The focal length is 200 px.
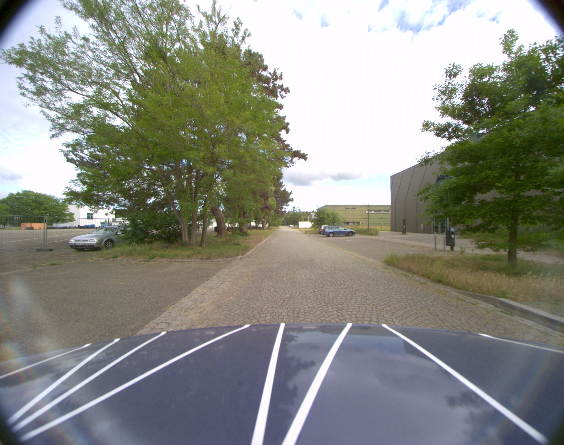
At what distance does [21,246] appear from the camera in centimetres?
1431

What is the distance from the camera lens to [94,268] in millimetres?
7726

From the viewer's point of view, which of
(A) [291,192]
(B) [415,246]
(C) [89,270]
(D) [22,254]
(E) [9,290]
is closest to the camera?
(E) [9,290]

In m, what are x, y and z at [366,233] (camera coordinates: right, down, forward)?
(12.28, 1.23, 28.97)

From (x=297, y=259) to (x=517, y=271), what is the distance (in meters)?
7.43

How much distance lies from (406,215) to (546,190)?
97.0 ft

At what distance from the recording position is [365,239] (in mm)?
22369

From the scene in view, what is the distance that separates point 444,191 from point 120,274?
36.1 ft

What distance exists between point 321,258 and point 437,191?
562cm

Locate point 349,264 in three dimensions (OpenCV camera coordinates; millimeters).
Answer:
(2914, 1749, 8669)

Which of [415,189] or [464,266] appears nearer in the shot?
[464,266]

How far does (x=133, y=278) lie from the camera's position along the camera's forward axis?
20.6ft

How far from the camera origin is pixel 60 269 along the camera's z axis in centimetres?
762

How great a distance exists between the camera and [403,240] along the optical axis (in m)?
19.5

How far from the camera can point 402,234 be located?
27.1 m

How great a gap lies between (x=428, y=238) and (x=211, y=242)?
21.5 m

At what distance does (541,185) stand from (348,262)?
614 cm

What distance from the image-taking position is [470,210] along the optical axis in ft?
20.3

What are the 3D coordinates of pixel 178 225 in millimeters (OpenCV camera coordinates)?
(-6547, 41, 12378)

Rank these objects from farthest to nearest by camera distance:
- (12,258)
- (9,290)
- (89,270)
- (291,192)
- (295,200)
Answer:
(295,200)
(291,192)
(12,258)
(89,270)
(9,290)

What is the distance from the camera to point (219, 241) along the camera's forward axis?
16136 millimetres

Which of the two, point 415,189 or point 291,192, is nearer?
point 415,189

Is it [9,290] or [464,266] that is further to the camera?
[464,266]
